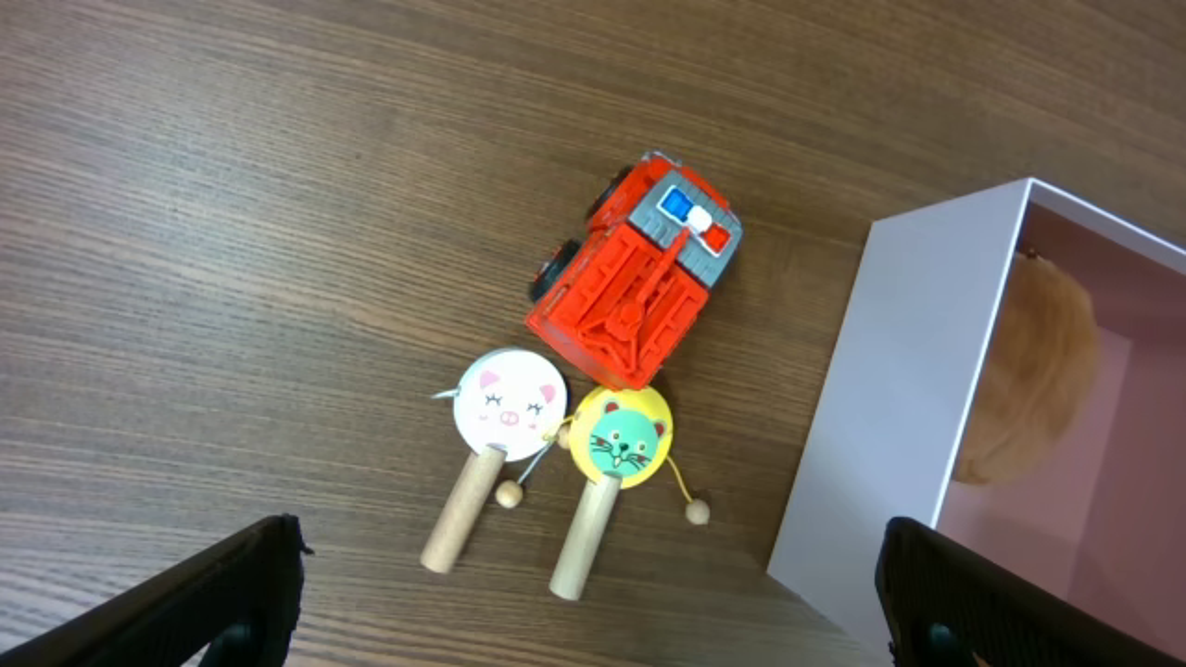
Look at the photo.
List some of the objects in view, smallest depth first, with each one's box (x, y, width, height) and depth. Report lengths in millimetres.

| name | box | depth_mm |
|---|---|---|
| red toy truck | [526, 152, 215, 237] | 215 |
| brown round object | [953, 254, 146, 231] | 234 |
| wooden rattle drum | [421, 348, 146, 225] | 258 |
| brown round object | [495, 480, 29, 30] | 266 |
| wooden rattle drum | [550, 387, 123, 213] | 270 |
| brown round object | [686, 498, 24, 28] | 283 |
| white box | [769, 180, 417, 480] | 333 |

